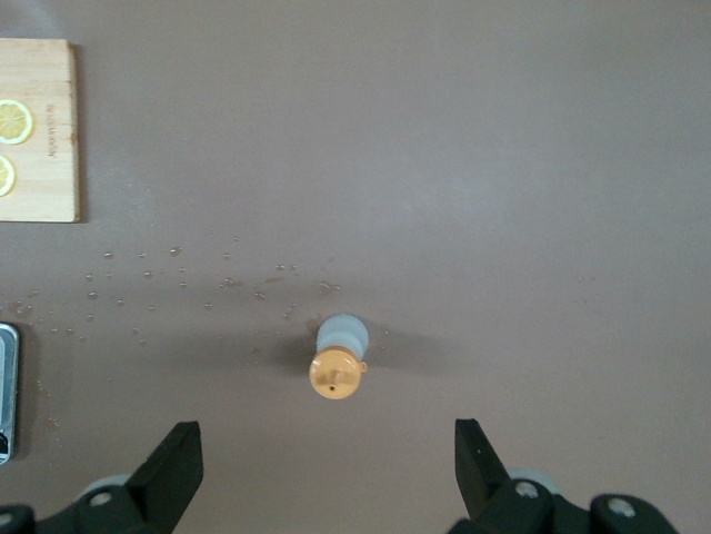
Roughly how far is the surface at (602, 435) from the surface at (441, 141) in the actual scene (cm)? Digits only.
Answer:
47.4
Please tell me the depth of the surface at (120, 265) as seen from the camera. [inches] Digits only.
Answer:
23.8
